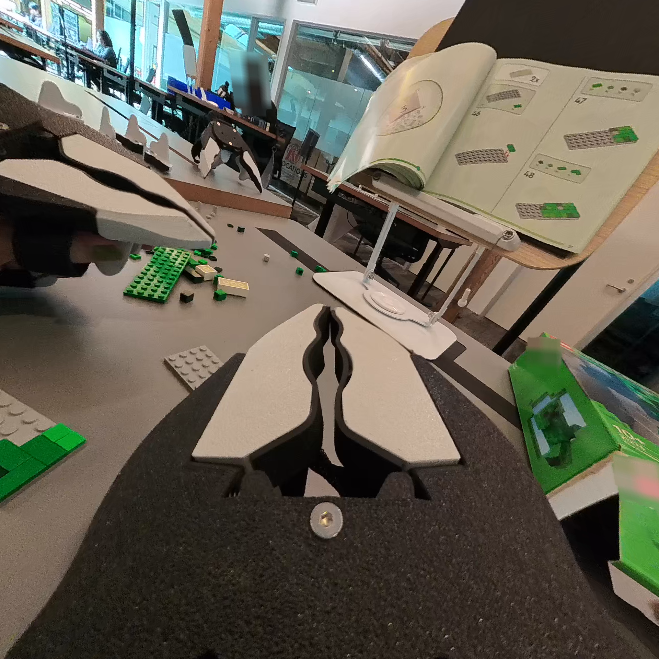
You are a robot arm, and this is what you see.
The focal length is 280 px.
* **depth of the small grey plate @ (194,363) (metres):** 0.203
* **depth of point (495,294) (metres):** 3.308
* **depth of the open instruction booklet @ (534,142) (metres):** 0.310
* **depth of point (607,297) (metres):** 2.774
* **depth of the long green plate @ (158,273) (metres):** 0.272
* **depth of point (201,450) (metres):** 0.065
